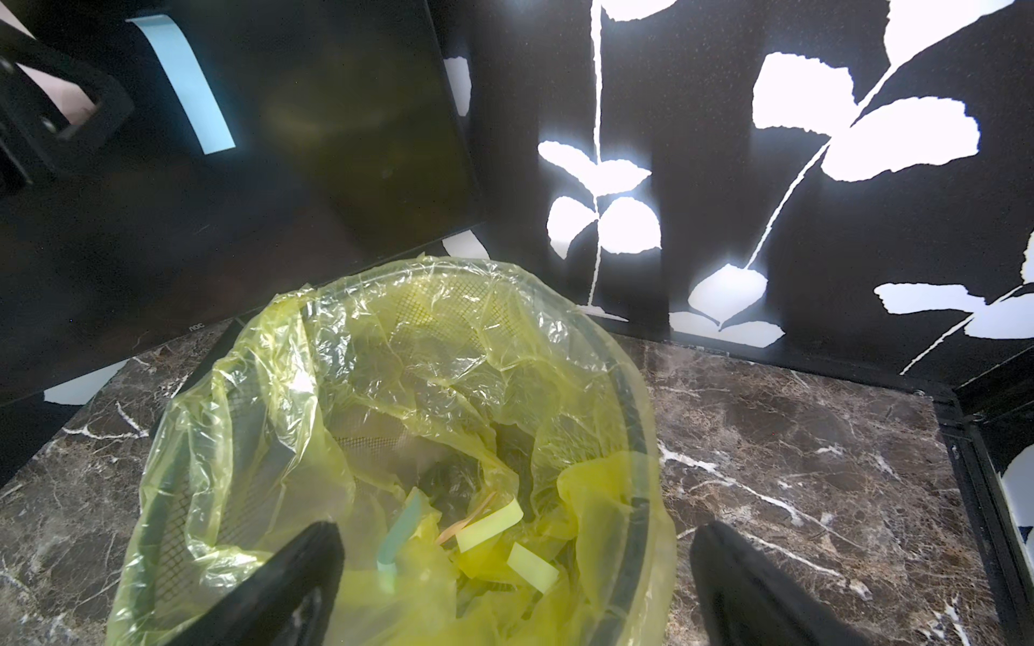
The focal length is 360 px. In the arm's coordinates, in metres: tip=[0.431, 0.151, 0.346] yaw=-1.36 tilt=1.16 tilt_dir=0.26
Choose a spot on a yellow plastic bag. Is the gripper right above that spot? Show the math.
Yellow plastic bag: pixel (425, 375)
Where the gripper would land: (553, 621)
Gap right in the image ≈ -0.092 m
Gap up in the image ≈ 0.148 m
Image right, in the arm's axes = (cos(yaw), sin(yaw)) = (cos(-1.36), sin(-1.36)) = (0.209, -0.978)
Image up, in the arm's axes = (-sin(yaw), cos(yaw)) = (0.978, 0.209)
Move = gap right × image right + gap up × image up = -0.092 × (0.209, -0.978) + 0.148 × (0.978, 0.209) = (0.126, 0.121) m
New position = tip + move = (0.431, 0.151) + (0.126, 0.121) = (0.557, 0.272) m
Distance to move = √(0.126² + 0.121²) = 0.175 m
Lined up (within 0.02 m)? 0.175 ≥ 0.02, so no
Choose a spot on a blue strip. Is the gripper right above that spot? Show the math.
Blue strip: pixel (177, 59)
Where the gripper would land: (553, 621)
Gap right in the image ≈ -0.200 m
Gap up in the image ≈ 0.238 m
Image right, in the arm's axes = (cos(yaw), sin(yaw)) = (cos(-1.36), sin(-1.36)) = (0.209, -0.978)
Image up, in the arm's axes = (-sin(yaw), cos(yaw)) = (0.978, 0.209)
Move = gap right × image right + gap up × image up = -0.200 × (0.209, -0.978) + 0.238 × (0.978, 0.209) = (0.191, 0.245) m
New position = tip + move = (0.431, 0.151) + (0.191, 0.245) = (0.622, 0.396) m
Distance to move = √(0.191² + 0.245²) = 0.311 m
Lined up (within 0.02 m)? 0.311 ≥ 0.02, so no
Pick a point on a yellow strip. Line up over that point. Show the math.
Yellow strip: pixel (508, 517)
Where the gripper would land: (553, 621)
Gap right in the image ≈ -0.037 m
Gap up in the image ≈ 0.073 m
Image right, in the arm's axes = (cos(yaw), sin(yaw)) = (cos(-1.36), sin(-1.36)) = (0.209, -0.978)
Image up, in the arm's axes = (-sin(yaw), cos(yaw)) = (0.978, 0.209)
Move = gap right × image right + gap up × image up = -0.037 × (0.209, -0.978) + 0.073 × (0.978, 0.209) = (0.064, 0.051) m
New position = tip + move = (0.431, 0.151) + (0.064, 0.051) = (0.495, 0.202) m
Distance to move = √(0.064² + 0.051²) = 0.082 m
Lined up already (within 0.02 m)? 0.082 ≥ 0.02, so no
